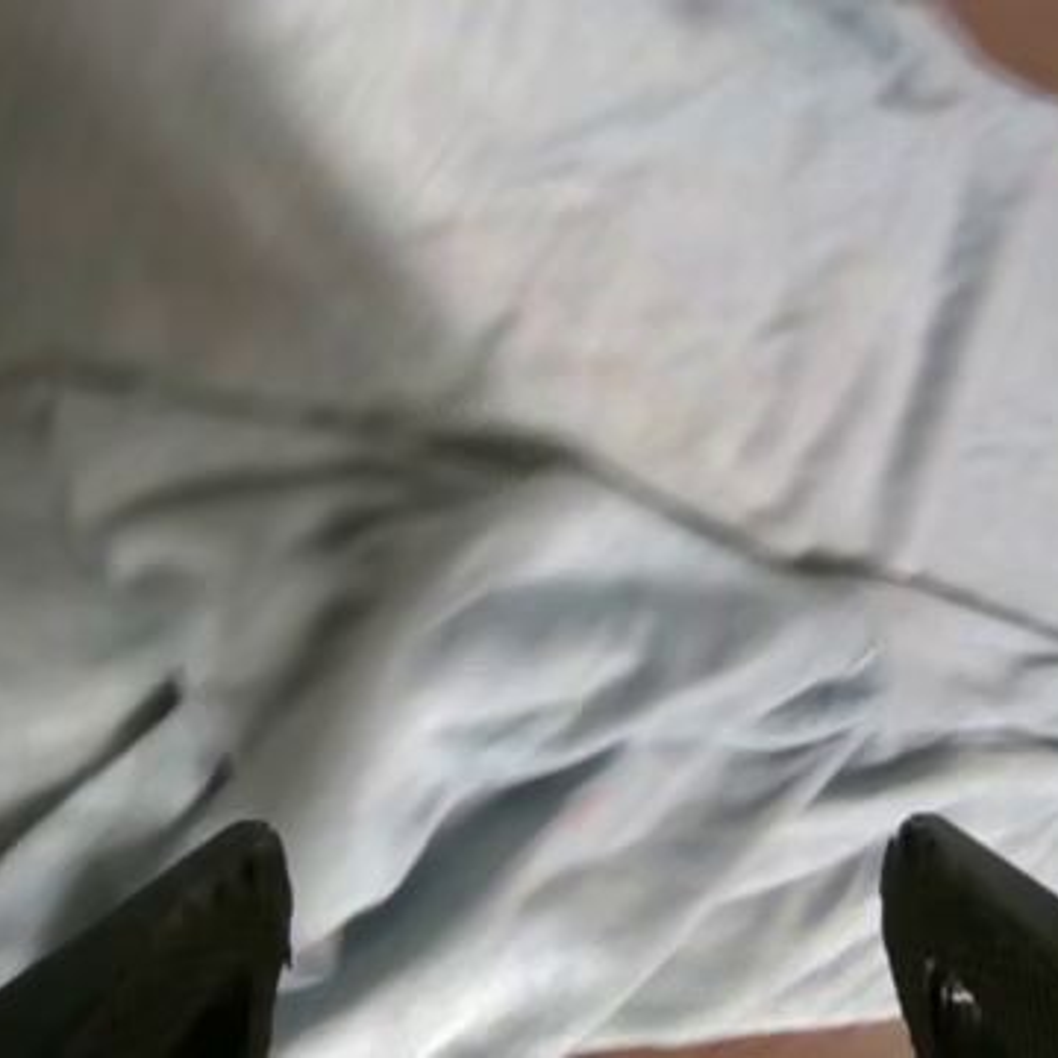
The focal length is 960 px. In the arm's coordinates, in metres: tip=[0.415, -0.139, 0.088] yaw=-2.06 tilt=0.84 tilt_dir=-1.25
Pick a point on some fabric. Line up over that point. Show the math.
Fabric: pixel (630, 480)
Spot straight below the gripper: (255, 764)
Offset right in the picture ≈ 0.087 m
Offset up in the picture ≈ 0.061 m
Picture right, in the arm's axes = (cos(yaw), sin(yaw)) = (cos(-2.06), sin(-2.06)) = (-0.470, -0.883)
Picture up, in the arm's axes = (-sin(yaw), cos(yaw)) = (0.883, -0.470)
Move = offset right * picture right + offset up * picture up = 0.087 * (-0.470, -0.883) + 0.061 * (0.883, -0.470) = (0.013, -0.105) m
Goal = tip + move = (0.415, -0.139) + (0.013, -0.105) = (0.428, -0.244) m
Distance to move = sqrt(0.013^2 + (-0.105)^2) = 0.106 m
Lined up before moving (within 0.02 m)? 0.106 >= 0.02, so no
